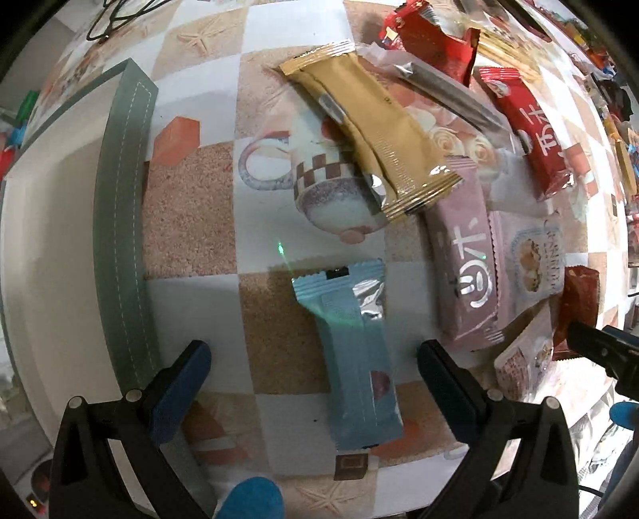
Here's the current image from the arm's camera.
Say the depth of the green-rimmed white box at (119,223). Use m. -> 0.082 meters
what's the real distance the pink pack at (465,263) to the gold bar at (371,127)
Use m. -> 0.062 meters
How far does the pink pack at (465,263) lie from the point of view of this shot (m)? -> 0.082 meters
In this picture, how far from the camera is the gold bar at (371,127) (m)? -> 0.078 meters
From the viewpoint of this shot, is the point at (327,246) under 0.23 meters away? Write 1 for yes and 0 for no. -> 1
How far from the camera would you say the light blue snack bar at (354,355) is (m)? -> 0.086 meters
